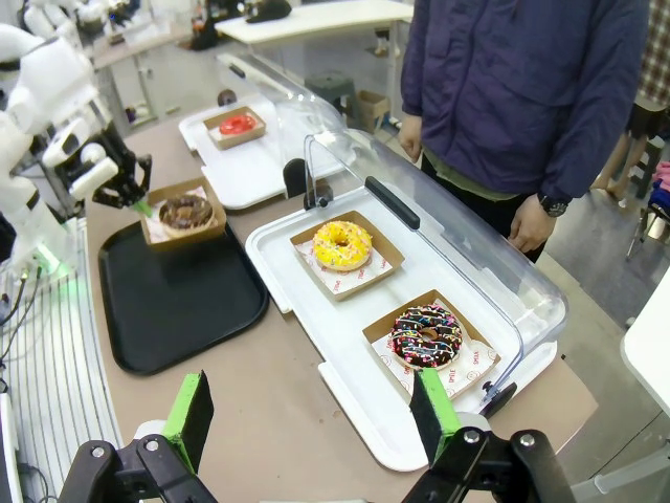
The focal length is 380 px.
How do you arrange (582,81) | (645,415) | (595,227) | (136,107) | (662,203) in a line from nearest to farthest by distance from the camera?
(582,81)
(645,415)
(662,203)
(595,227)
(136,107)

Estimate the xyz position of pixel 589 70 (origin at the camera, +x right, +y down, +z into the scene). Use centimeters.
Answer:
(37.3, -27.6, 41.8)

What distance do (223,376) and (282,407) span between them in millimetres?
95

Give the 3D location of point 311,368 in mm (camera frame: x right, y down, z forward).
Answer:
(-33, 147, 495)

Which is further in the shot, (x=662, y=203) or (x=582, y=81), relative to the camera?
(x=662, y=203)

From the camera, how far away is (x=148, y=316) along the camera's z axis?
1.832ft

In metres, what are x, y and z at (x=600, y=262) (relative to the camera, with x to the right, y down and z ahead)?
(1.348, 0.018, 1.603)

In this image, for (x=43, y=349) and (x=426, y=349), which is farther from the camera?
(x=43, y=349)

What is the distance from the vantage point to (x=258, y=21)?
160.1 centimetres

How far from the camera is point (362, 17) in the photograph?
62.42 inches

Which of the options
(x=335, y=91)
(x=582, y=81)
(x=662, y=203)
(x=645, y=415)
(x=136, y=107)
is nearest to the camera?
(x=582, y=81)

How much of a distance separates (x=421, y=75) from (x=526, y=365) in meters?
0.576

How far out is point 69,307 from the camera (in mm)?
720

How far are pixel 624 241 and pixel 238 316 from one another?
210.2cm

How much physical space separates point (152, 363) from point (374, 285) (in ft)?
1.174

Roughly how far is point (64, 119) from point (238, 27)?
57.86 inches

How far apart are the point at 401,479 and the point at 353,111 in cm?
229.8

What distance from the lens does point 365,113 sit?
2322 mm

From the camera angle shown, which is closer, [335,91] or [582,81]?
[582,81]

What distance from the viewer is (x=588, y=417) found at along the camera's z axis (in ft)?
1.365

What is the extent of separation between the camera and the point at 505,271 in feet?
1.275

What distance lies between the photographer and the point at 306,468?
1.321ft

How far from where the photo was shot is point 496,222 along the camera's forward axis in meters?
0.761
